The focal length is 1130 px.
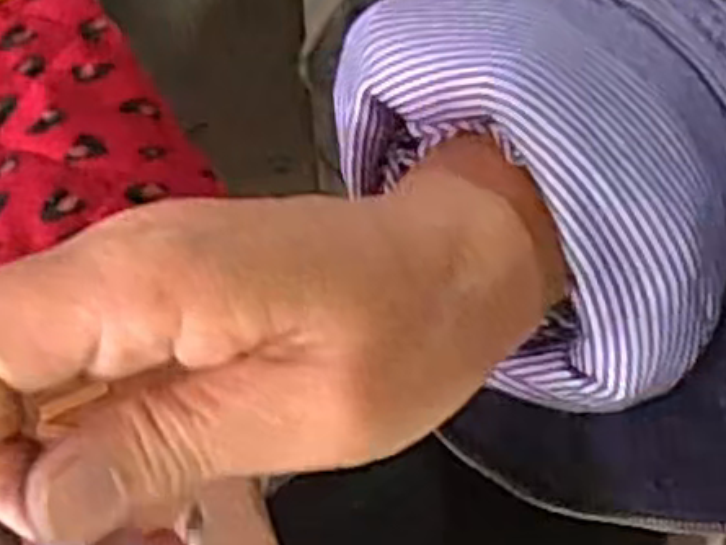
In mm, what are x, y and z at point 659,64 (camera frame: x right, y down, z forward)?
(68, -48, 277)

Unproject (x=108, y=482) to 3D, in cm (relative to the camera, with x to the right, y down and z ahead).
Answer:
(-4.8, 3.9, 20.7)

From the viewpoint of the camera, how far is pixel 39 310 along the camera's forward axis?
19.8cm

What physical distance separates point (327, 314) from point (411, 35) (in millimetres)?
104

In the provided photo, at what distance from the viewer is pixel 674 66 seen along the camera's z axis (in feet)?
0.91

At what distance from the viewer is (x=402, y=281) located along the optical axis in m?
0.22

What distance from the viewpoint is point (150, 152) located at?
1.183 feet

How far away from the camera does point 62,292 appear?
199 mm

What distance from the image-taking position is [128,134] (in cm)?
36.1

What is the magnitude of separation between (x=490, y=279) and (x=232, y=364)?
0.06 metres

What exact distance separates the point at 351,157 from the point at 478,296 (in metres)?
0.08

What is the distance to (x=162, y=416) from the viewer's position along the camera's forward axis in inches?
8.22

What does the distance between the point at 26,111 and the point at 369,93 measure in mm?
131

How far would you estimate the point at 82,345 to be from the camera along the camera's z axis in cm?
20.2

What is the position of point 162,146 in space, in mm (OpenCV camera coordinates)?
(-65, -41, 364)

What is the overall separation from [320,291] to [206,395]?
29 mm

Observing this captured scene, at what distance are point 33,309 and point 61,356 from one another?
0.01m

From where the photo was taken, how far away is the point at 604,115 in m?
0.27
